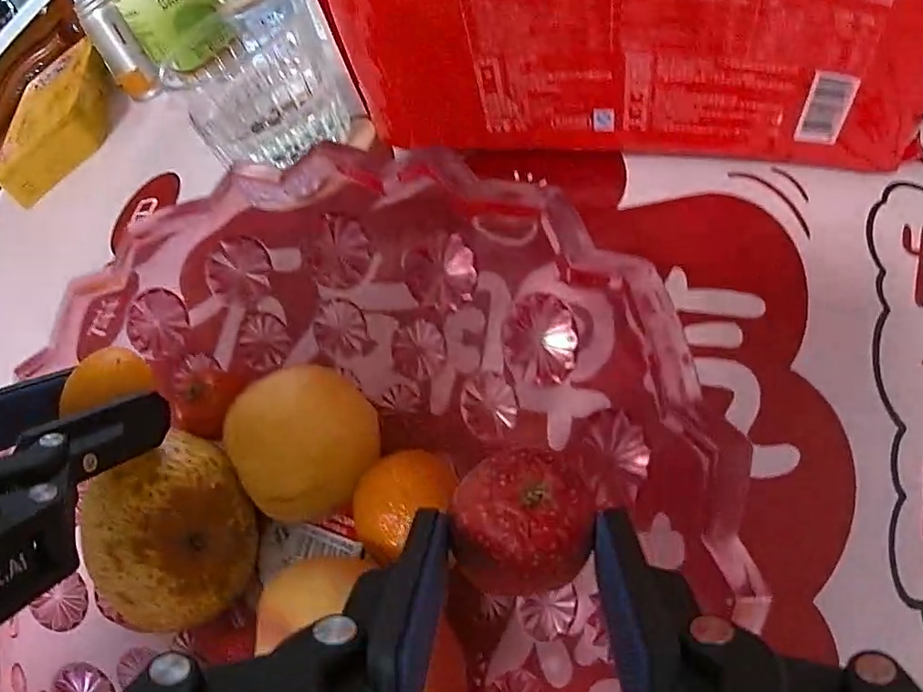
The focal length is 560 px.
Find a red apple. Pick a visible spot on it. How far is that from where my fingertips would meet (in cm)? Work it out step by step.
Where the fingertips would meet: pixel (524, 532), depth ≈ 12.9 cm
Red apple: pixel (519, 510), depth ≈ 11.2 cm
Ahead = object depth - fingertip depth = 11.2 - 12.9 = -1.7 cm
Right of the fingertips ≈ -0.1 cm
Down from the fingertips ≈ -1.0 cm
Distance = √(ahead² + right² + down²) = √((-1.7)² + (-0.1)² + (-1.0)²) = 2.0 cm
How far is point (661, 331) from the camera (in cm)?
13.7
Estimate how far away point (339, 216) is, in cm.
18.2
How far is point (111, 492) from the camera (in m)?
0.14
